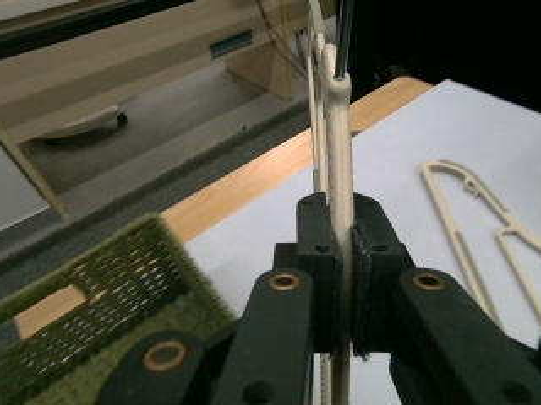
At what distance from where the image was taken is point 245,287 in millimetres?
426

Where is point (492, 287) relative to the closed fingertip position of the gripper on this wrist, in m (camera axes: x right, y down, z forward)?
(0.226, 0.087, 0.271)

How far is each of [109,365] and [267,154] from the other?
0.383 m

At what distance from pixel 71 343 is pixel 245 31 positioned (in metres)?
1.450

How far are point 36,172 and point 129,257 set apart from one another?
1.190 m

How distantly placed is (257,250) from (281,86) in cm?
152.2

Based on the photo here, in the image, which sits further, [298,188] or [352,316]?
[298,188]

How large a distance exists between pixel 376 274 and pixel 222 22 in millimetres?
1576

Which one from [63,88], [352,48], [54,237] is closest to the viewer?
[63,88]

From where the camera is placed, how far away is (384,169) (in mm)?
538

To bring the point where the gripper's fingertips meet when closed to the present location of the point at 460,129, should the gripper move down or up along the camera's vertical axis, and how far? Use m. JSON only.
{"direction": "up", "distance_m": 0.130}

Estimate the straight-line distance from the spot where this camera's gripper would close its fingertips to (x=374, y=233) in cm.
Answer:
2.8

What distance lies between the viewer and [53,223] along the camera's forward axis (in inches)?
56.41

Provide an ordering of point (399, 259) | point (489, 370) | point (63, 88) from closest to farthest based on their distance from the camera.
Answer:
1. point (489, 370)
2. point (399, 259)
3. point (63, 88)

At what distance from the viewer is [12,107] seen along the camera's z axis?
1211 mm

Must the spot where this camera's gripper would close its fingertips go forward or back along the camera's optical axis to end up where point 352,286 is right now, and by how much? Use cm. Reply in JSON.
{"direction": "back", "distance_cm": 2.6}

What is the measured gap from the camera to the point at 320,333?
8.2 centimetres

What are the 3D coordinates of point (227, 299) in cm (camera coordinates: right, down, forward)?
(-4.8, 11.0, 41.9)

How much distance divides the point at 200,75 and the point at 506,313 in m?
2.098

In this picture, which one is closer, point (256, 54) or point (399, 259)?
point (399, 259)

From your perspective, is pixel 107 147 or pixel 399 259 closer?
pixel 399 259

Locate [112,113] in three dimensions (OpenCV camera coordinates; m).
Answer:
(-0.743, -0.420, 1.790)

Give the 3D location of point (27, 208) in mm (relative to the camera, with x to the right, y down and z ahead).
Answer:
(-862, 21, 1369)

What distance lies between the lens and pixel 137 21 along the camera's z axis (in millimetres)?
1283

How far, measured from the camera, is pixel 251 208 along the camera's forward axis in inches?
20.31

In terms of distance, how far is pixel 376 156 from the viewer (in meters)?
0.563

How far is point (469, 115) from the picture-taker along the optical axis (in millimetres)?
609
